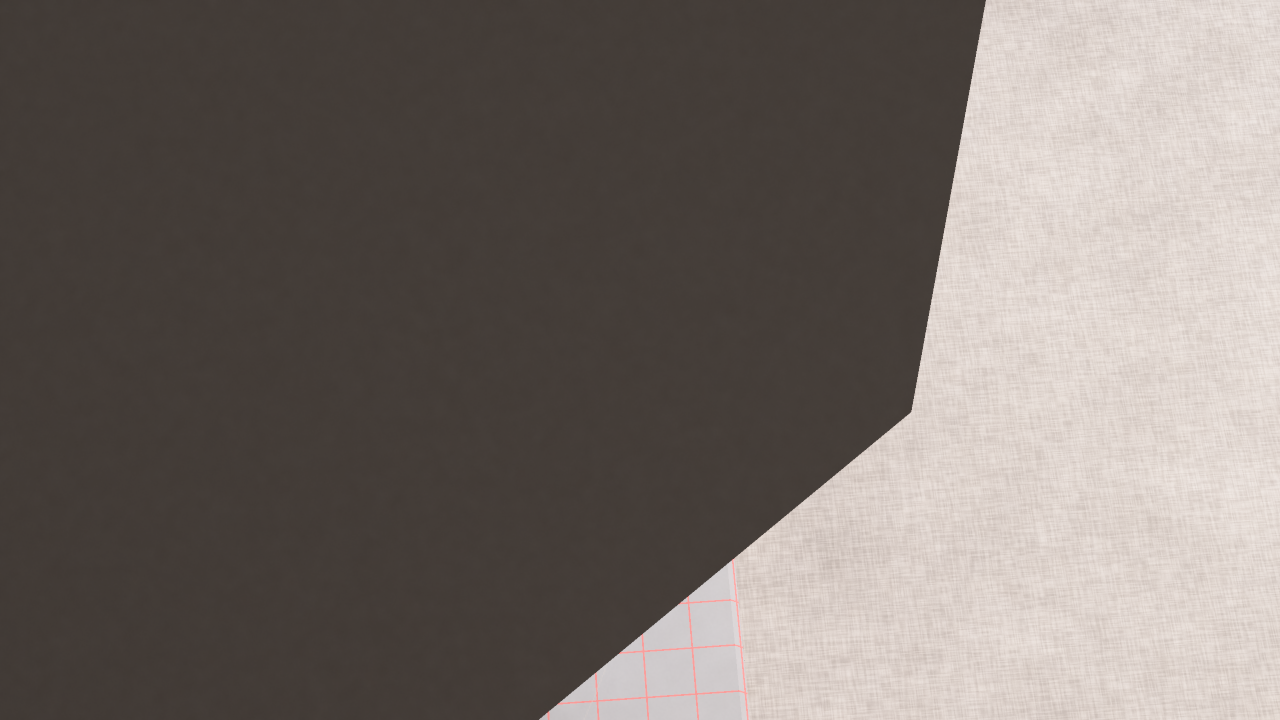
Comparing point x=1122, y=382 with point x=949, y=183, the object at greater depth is point x=1122, y=382.
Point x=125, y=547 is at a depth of 25.5 cm.
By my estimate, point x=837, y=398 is 39.4 cm from the camera.
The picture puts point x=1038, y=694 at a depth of 127.4 cm.
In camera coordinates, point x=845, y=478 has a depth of 134.6 cm.
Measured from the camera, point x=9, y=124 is 19.2 cm away.
